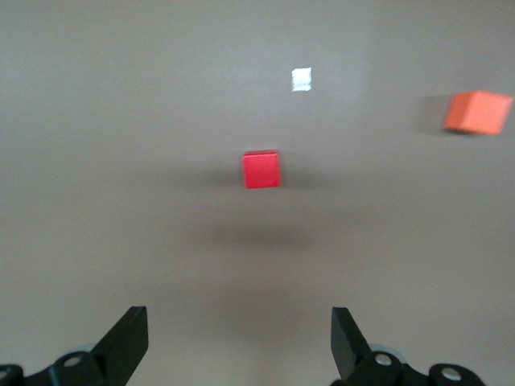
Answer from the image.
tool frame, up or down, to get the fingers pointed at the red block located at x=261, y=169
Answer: up
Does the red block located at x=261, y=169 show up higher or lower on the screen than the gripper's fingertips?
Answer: Higher
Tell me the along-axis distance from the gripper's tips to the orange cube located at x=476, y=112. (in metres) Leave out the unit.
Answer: 0.257
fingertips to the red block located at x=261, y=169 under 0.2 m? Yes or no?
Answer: No
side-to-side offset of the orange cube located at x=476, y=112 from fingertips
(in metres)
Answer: right by 0.295
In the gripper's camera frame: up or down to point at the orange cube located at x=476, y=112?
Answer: up
